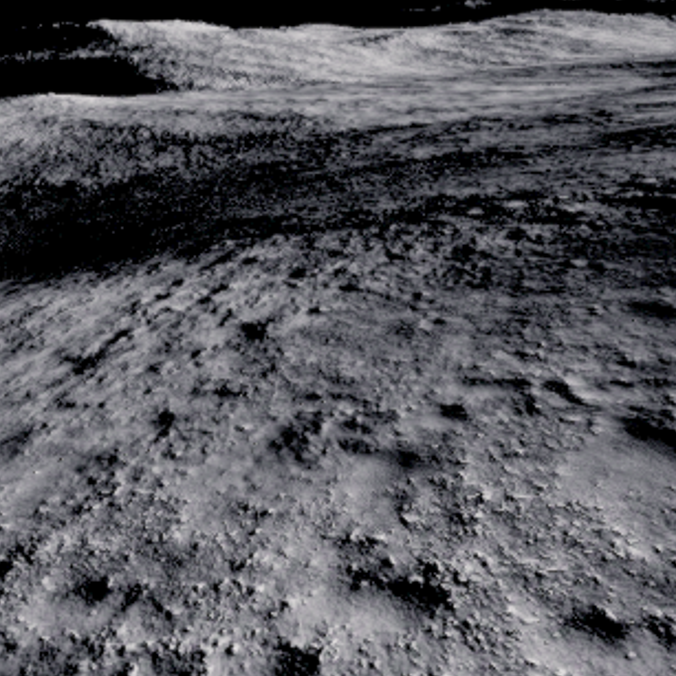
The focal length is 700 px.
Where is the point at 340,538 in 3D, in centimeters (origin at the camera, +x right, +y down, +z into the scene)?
(6, 174, 634)

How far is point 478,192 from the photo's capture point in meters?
27.7

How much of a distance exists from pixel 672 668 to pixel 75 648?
4223 millimetres

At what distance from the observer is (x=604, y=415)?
7.44 m

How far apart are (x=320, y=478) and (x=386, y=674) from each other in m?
2.97

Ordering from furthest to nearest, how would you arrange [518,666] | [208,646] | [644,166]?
[644,166], [208,646], [518,666]

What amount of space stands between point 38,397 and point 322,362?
4805 millimetres

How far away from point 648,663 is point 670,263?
9815mm

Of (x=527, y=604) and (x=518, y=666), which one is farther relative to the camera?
(x=527, y=604)

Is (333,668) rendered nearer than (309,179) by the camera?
Yes

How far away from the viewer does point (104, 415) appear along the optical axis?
36.1 feet

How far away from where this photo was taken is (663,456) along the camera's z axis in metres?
6.35

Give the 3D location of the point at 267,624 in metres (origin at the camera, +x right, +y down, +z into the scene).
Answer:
(-0.47, 2.08, 5.44)

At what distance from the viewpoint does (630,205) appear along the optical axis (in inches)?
707

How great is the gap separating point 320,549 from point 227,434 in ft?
10.8

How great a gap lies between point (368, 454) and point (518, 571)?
108 inches

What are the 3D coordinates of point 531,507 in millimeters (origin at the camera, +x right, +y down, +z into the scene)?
(1729, 1489, 6104)

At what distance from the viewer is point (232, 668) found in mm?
5085

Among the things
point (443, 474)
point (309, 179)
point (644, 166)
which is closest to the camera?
point (443, 474)

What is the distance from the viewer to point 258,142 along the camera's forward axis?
266 feet

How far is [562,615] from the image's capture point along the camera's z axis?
478 cm

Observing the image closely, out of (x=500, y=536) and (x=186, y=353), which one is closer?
(x=500, y=536)

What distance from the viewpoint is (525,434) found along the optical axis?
743 centimetres
